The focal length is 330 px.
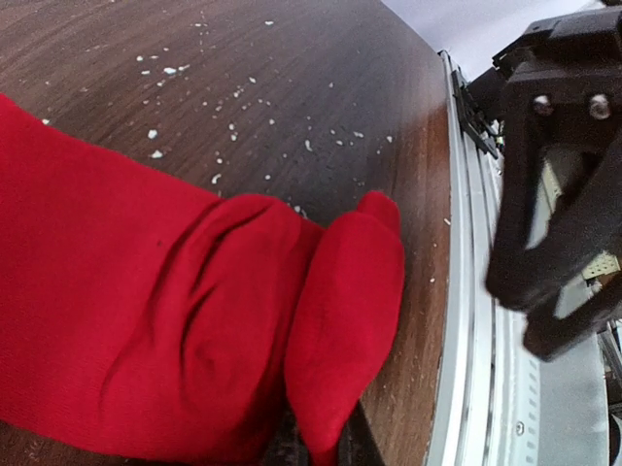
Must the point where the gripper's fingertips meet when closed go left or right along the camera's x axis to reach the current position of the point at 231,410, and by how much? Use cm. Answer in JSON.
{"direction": "left", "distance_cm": 2.5}

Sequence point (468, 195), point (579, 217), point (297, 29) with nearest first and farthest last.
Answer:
point (579, 217) < point (297, 29) < point (468, 195)

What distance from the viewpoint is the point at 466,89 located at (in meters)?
0.38

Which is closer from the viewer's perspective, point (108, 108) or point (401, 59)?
point (108, 108)

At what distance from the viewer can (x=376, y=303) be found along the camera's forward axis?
10.0cm

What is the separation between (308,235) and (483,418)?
0.487 ft

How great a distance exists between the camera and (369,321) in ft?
0.31

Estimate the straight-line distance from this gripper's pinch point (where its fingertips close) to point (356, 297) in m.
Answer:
0.04

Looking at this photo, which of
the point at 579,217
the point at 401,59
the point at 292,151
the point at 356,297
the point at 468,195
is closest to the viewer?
the point at 579,217

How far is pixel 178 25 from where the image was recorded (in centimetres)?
13.7

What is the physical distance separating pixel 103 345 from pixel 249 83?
0.444ft

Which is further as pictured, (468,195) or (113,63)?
(468,195)

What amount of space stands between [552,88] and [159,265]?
131mm

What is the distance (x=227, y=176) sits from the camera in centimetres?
12.0

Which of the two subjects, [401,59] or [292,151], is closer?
[292,151]

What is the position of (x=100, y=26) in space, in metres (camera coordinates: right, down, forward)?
(-0.104, -0.101, 0.107)

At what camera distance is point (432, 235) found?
19.2 centimetres

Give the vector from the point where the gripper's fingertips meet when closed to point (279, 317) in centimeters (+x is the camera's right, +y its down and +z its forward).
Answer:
(-1.3, -2.9, 0.3)

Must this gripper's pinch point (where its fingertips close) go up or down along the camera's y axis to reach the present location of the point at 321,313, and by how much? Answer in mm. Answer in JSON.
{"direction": "up", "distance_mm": 32}

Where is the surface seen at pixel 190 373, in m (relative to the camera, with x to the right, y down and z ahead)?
(-0.034, 0.035, 0.077)

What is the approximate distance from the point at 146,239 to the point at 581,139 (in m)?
0.14

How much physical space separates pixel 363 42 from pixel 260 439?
1.049 feet

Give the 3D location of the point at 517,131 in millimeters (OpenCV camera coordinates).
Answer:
(64, -36, 88)

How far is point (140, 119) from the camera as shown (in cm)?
10.5

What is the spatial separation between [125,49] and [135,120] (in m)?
0.04

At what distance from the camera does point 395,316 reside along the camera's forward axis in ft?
0.34

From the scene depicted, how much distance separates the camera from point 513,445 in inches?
6.21
